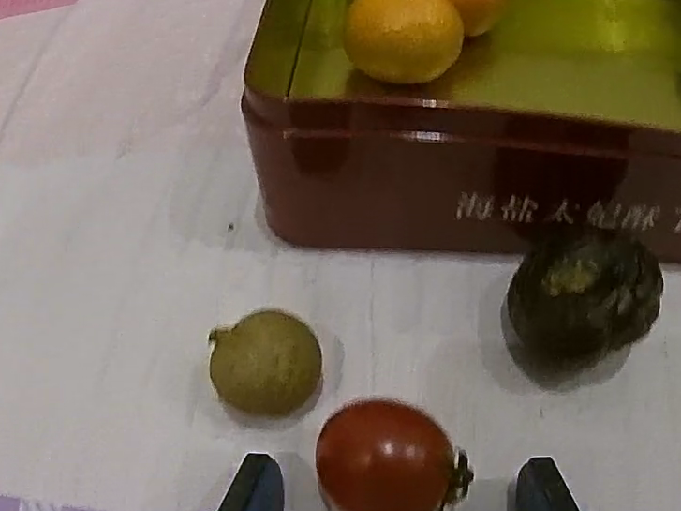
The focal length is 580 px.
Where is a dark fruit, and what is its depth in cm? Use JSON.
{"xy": [583, 294], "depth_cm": 12.9}
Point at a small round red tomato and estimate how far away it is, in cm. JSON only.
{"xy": [385, 463], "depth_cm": 10.8}
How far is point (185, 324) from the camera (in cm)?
14.8
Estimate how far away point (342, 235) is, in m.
0.16
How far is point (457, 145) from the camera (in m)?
0.13
